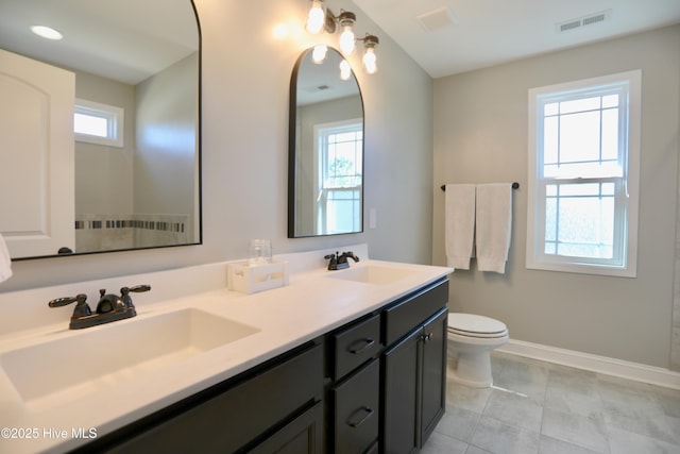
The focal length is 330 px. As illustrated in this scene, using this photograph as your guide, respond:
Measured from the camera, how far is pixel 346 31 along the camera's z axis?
172cm

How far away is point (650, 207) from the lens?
2.33m

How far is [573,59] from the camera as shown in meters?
2.56

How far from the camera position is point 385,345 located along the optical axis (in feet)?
4.03

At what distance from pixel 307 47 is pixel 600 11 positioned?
188 centimetres

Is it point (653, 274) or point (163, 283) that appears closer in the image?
point (163, 283)

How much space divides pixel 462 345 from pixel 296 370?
1.70 metres

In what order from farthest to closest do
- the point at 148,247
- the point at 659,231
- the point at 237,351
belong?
1. the point at 659,231
2. the point at 148,247
3. the point at 237,351

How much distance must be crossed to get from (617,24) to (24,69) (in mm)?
3137

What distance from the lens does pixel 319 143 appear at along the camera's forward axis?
5.93 ft

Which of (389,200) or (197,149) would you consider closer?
(197,149)

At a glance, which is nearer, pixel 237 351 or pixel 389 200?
pixel 237 351

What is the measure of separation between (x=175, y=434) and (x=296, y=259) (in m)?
1.06

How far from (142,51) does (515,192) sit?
8.97ft

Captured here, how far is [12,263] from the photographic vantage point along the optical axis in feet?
2.81

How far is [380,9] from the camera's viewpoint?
2.08 meters

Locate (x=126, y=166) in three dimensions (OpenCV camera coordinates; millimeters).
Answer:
(-666, -189, 1045)

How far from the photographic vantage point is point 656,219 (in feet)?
7.60

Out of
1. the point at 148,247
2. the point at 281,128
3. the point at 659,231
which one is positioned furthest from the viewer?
the point at 659,231

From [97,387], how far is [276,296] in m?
0.56

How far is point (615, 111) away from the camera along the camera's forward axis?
2.48 m

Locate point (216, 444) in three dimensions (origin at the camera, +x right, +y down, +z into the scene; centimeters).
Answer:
(-24, 42, 64)

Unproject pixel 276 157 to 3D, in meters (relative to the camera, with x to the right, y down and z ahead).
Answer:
(-0.29, -0.32, 1.56)
